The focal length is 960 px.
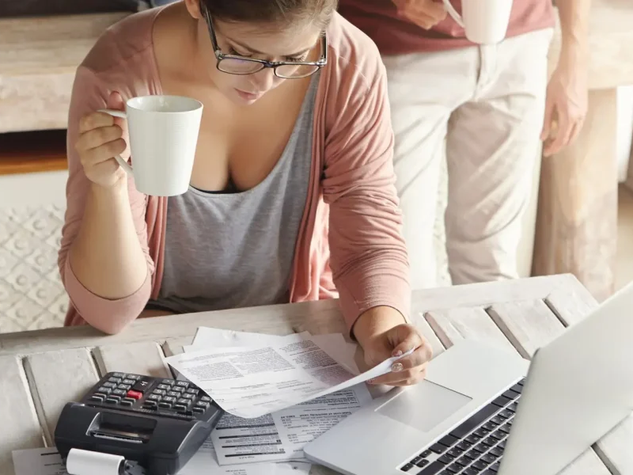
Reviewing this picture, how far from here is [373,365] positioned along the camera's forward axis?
116 centimetres

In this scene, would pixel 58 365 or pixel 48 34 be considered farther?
pixel 48 34

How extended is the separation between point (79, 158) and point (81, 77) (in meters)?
0.11

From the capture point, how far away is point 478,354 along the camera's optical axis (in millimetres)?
1189

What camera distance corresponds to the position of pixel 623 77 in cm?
241

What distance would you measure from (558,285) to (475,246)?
86 cm

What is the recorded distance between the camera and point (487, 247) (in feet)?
7.27

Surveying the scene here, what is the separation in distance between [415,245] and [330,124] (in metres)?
0.75

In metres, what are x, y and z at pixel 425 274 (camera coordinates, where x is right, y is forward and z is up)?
(0.23, 2.09, -0.08)

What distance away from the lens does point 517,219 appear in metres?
2.20

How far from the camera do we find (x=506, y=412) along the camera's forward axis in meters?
1.08

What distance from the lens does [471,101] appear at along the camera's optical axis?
80.2 inches

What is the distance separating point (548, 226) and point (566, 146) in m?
0.27

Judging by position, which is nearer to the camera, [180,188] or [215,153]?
[180,188]

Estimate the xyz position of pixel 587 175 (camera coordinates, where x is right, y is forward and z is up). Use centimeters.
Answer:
(69, 248, 16)

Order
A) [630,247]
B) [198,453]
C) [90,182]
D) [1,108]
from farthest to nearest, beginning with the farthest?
[630,247] → [1,108] → [90,182] → [198,453]

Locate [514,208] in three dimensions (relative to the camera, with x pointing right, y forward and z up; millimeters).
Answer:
(444, 2182, 65)

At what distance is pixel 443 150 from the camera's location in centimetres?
246

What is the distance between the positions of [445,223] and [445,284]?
12.9 inches

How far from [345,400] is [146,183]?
334mm

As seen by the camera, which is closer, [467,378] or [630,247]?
[467,378]

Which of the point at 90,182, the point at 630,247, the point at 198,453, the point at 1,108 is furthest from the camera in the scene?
the point at 630,247

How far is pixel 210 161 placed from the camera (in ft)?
4.46
